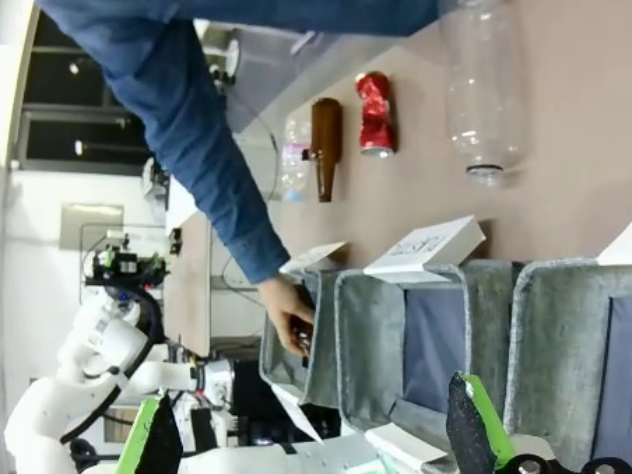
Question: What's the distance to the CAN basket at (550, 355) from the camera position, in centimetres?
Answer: Approx. 42 centimetres.

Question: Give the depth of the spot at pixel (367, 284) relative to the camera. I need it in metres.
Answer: Approx. 0.71 metres.

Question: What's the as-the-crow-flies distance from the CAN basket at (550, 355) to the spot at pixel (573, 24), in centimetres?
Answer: Approx. 34 centimetres.

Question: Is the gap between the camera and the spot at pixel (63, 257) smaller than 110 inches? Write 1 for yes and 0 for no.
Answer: 0

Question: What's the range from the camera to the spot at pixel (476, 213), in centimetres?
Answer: Approx. 60 centimetres.

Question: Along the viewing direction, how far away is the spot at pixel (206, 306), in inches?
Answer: Approx. 81 inches.

